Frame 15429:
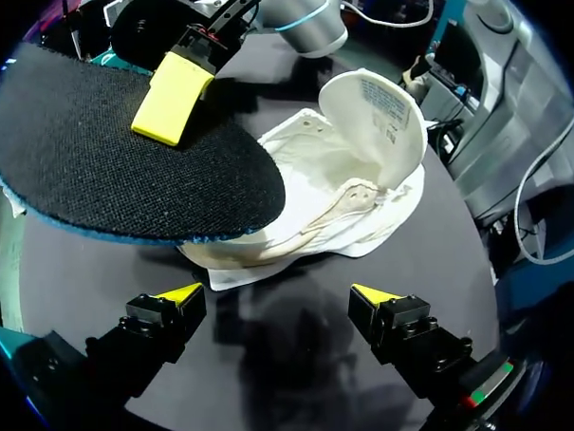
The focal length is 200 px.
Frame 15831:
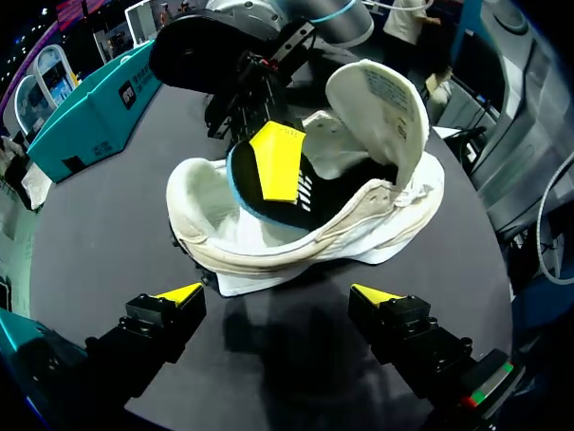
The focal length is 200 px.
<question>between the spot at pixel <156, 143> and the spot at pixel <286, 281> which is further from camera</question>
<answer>The spot at pixel <156, 143>.</answer>
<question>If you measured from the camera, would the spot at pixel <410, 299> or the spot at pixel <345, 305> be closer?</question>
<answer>The spot at pixel <410, 299>.</answer>
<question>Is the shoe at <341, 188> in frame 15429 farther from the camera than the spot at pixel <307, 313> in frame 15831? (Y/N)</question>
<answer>N.</answer>
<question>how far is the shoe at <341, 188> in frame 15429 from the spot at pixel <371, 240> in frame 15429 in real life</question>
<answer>11.5 centimeters.</answer>
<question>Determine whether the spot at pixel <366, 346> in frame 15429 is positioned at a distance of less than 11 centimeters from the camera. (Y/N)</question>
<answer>N.</answer>
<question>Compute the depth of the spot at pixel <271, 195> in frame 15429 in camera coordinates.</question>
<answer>9.9 centimeters.</answer>
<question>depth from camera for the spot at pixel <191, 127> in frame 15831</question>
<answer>28.6 centimeters.</answer>
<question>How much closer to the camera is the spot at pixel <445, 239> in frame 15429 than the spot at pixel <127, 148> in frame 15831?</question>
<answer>4.4 centimeters.</answer>
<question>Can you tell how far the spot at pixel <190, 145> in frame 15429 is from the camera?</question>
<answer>7.4 centimeters.</answer>
